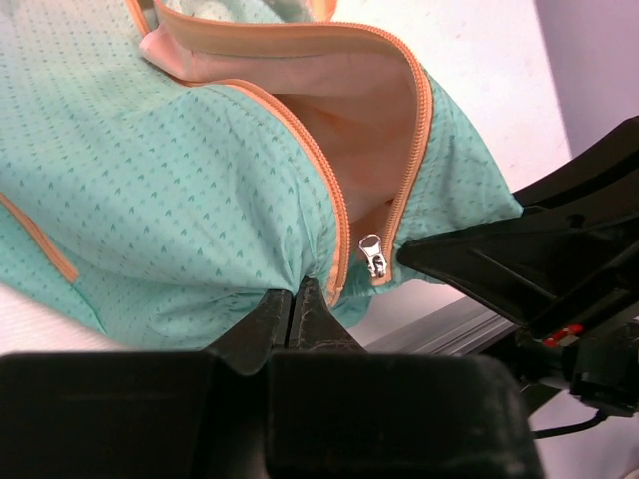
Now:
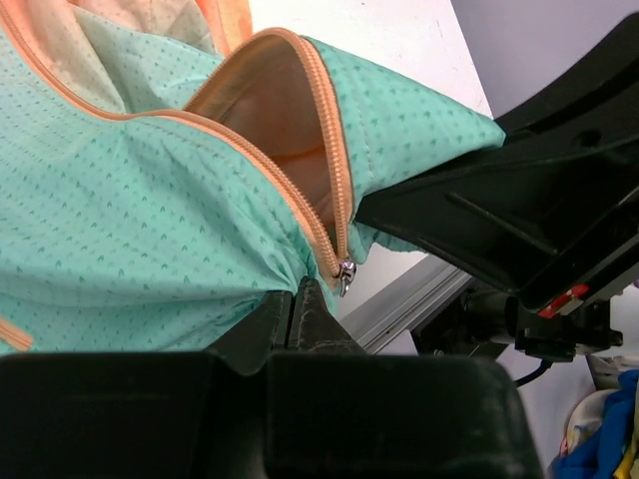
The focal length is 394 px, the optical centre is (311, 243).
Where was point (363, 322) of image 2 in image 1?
[415, 340]
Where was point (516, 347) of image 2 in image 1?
[571, 393]
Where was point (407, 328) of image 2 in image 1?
[458, 352]
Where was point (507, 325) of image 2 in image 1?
[564, 369]
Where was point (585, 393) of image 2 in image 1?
[635, 465]
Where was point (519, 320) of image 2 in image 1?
[577, 365]
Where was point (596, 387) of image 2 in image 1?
out of view
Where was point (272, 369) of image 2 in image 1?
on the gripper
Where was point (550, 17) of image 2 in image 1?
out of view
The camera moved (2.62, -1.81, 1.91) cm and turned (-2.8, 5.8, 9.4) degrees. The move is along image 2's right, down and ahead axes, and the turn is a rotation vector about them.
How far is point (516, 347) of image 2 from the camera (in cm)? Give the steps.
In image 1: (571, 393)
Lens distortion: small
Corrected for the turn = (571, 393) rotated by (2.8, -5.8, -9.4) degrees = (532, 325)
Disparity in y = 325 − 347 = -22 px
Pixels from centre = 325 − 243 = 82 px
Depth = (focal length × move down − pixels from centre × move ahead) ÷ disparity = (394 × (-1.81) − 82 × 1.91) ÷ (-22) = (-713.14 − 156.62) ÷ (-22) = -869.76 ÷ (-22) = 39.5 cm
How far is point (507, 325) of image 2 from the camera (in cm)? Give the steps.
In image 1: (564, 369)
Lens distortion: small
Corrected for the turn = (564, 369) rotated by (2.8, -5.8, -9.4) degrees = (523, 305)
Disparity in y = 305 − 325 = -20 px
Pixels from centre = 305 − 243 = 62 px
Depth = (focal length × move down − pixels from centre × move ahead) ÷ disparity = (394 × (-1.81) − 62 × 1.91) ÷ (-20) = (-713.14 − 118.42) ÷ (-20) = -831.56 ÷ (-20) = 41.6 cm
